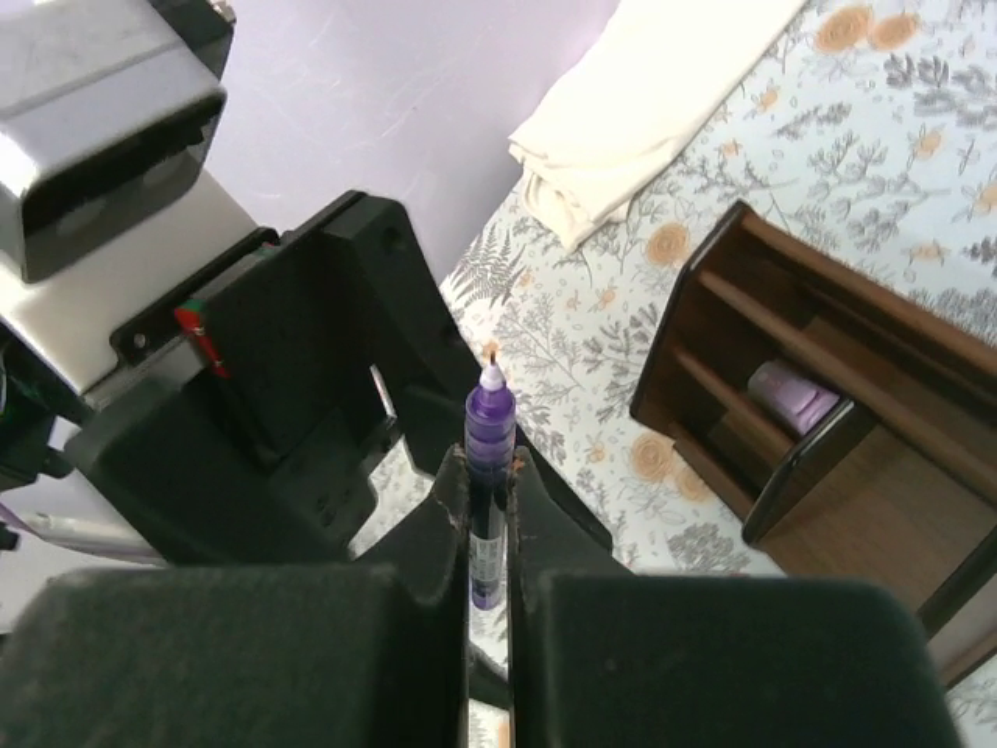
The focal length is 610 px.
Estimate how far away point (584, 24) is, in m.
0.67
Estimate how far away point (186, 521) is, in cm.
12.7
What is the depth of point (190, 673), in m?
0.03
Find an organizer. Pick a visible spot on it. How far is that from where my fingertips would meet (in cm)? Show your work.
Where the fingertips would meet: at (493, 459), depth: about 14.9 cm
Organizer: at (880, 497), depth: about 26.6 cm
Ahead = object depth - fingertip depth = 26.6 - 14.9 = 11.7 cm
Right of the fingertips: about 16.9 cm
Down from the fingertips: about 3.2 cm
Straight-line distance = sqrt(ahead^2 + right^2 + down^2) = sqrt(11.7^2 + 16.9^2 + 3.2^2) = 20.8 cm
